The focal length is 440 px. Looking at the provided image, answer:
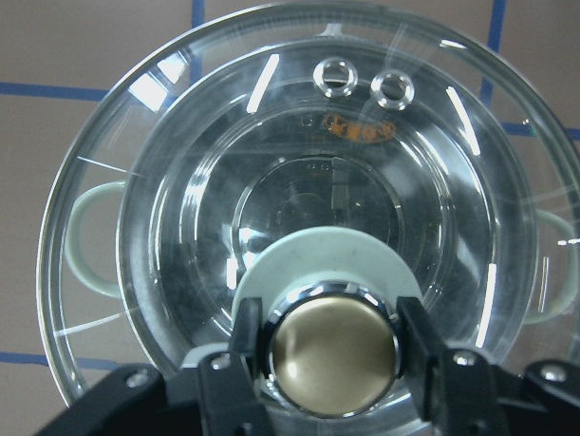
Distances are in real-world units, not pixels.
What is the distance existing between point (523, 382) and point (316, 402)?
0.06 metres

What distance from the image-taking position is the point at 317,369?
0.14 metres

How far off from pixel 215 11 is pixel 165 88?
254 mm

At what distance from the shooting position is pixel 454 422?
0.263 feet

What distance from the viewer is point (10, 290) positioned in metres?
0.46

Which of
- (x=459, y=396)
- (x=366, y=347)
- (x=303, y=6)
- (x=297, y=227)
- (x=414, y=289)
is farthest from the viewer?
(x=297, y=227)

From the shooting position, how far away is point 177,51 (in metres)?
0.20

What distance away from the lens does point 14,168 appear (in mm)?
456

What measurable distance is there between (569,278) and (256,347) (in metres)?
0.17

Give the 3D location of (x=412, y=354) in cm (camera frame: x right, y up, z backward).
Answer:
(3.4, -3.8, -12.4)

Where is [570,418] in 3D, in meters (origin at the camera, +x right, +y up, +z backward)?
(0.057, -0.041, -0.089)

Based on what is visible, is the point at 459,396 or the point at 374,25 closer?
the point at 459,396

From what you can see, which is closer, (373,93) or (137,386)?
(137,386)

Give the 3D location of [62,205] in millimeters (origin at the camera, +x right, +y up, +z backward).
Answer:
(-101, 6, -199)

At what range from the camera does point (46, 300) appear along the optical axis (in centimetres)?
19.9

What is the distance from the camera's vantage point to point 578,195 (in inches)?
7.94

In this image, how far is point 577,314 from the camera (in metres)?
0.21

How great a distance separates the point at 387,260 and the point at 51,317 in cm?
15.1

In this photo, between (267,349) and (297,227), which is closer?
(267,349)

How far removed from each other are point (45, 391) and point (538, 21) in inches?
24.10

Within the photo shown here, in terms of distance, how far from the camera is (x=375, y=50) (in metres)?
0.20

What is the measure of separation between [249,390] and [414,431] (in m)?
0.15

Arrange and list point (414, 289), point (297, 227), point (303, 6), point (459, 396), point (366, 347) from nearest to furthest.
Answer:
point (459, 396) < point (366, 347) < point (414, 289) < point (303, 6) < point (297, 227)
